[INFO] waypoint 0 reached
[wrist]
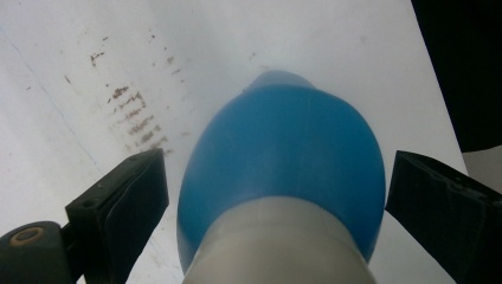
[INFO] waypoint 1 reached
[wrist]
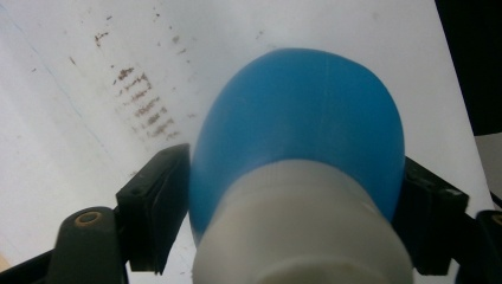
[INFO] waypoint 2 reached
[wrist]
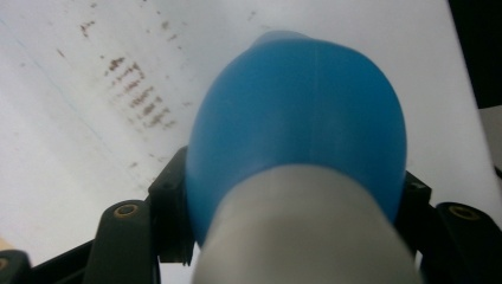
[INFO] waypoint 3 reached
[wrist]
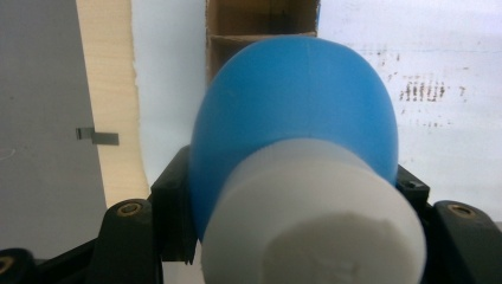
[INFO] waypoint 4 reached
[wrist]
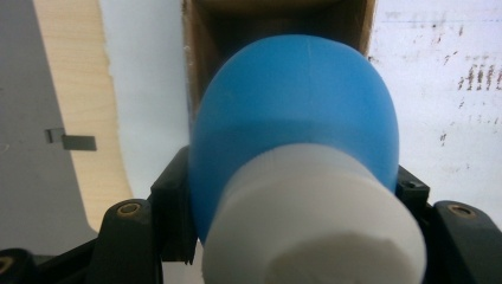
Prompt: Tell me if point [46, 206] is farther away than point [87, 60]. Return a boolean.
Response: True

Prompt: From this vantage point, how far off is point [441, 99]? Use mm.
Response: Approx. 313 millimetres

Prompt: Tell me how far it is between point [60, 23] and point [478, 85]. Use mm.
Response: Approx. 505 millimetres

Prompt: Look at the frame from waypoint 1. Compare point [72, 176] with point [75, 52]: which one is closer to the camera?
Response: Point [75, 52]

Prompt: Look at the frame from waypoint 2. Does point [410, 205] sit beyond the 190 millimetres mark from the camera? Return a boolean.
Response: False

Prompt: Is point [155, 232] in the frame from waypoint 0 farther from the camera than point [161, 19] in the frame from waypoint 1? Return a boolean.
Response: True

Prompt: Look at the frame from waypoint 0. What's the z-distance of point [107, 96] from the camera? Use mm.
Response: Approx. 225 millimetres

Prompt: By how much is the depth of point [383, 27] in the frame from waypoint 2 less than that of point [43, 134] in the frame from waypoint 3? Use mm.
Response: 895 millimetres

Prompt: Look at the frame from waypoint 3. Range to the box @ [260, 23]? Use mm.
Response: Approx. 376 millimetres

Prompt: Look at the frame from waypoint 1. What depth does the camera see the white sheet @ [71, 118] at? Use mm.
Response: Approx. 238 millimetres

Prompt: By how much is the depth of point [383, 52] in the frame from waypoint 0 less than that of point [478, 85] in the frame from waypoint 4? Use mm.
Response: 108 millimetres

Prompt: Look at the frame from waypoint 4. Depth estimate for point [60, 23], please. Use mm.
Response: Approx. 301 millimetres

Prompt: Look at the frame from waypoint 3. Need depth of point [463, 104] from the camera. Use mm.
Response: Approx. 417 millimetres

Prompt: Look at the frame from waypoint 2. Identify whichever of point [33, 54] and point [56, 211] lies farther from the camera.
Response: Point [56, 211]

